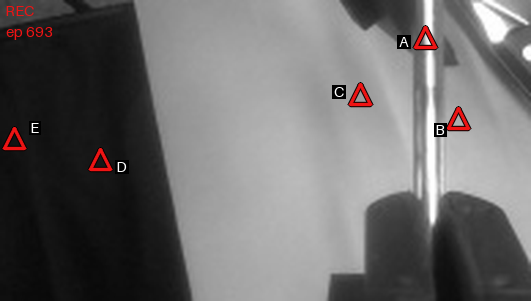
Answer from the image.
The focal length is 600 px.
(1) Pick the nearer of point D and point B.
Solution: Point B.
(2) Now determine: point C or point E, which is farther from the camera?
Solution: Point E.
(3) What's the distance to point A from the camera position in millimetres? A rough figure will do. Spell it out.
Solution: Ninety-five millimetres.
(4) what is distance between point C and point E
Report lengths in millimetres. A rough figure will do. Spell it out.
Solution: One hundred seventy millimetres.
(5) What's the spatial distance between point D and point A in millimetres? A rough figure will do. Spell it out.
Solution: One hundred ninety-nine millimetres.
